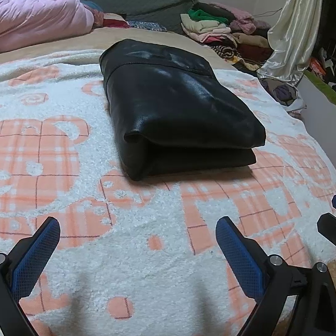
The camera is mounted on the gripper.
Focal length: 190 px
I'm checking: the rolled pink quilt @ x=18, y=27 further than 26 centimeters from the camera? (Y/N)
Y

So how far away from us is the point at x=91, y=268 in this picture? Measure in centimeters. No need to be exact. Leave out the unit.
14

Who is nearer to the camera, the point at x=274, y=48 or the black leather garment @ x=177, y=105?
black leather garment @ x=177, y=105

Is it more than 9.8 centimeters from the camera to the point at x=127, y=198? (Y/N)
Y

